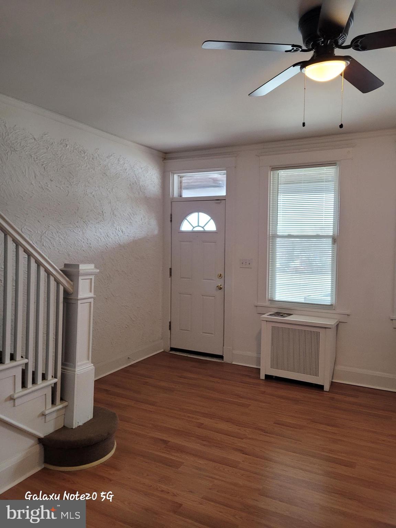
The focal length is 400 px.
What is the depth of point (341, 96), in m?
2.136
